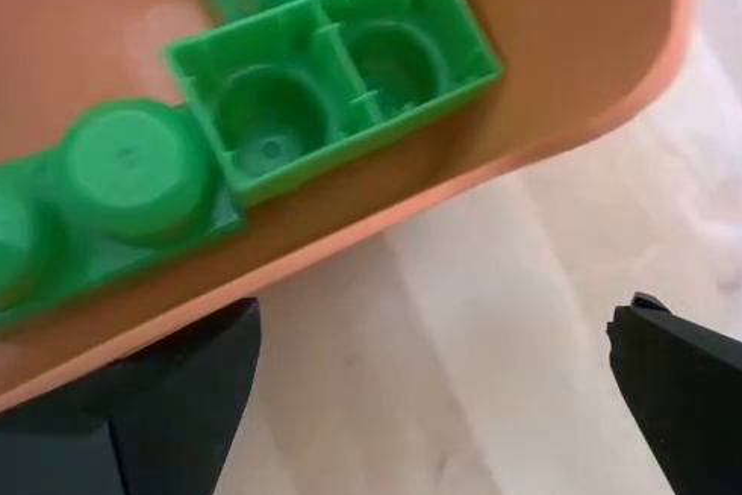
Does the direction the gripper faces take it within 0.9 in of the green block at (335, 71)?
No.
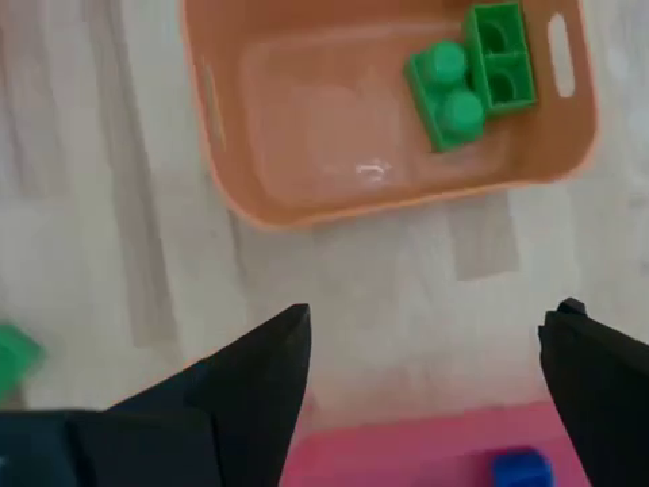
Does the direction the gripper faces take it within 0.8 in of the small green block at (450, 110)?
No.
